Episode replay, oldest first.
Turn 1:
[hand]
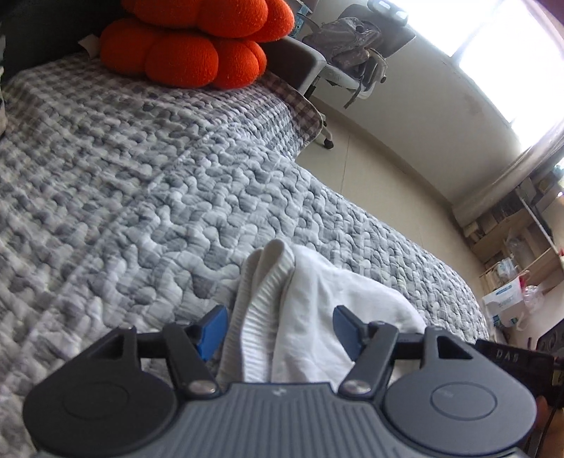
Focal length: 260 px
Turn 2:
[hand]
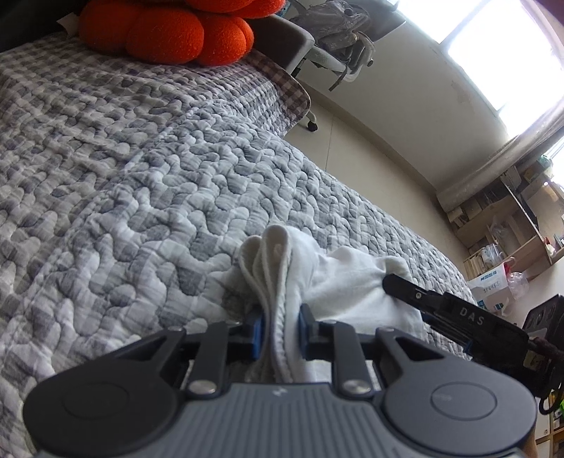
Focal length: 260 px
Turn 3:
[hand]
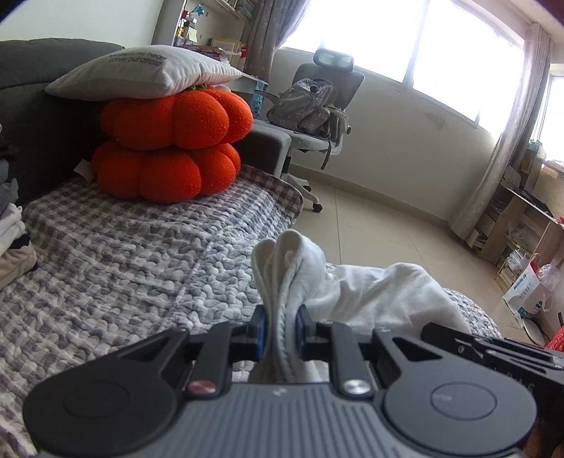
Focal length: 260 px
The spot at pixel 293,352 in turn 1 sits 13.4 centimeters from the camera.
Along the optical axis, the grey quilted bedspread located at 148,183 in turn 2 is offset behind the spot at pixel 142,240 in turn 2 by 2.6 centimeters.
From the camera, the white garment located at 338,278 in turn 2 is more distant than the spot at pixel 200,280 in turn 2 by 2.9 centimeters.
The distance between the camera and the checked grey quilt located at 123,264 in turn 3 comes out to 32.9 centimeters.
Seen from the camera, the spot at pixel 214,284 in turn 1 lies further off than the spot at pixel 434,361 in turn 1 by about 11.6 centimeters.
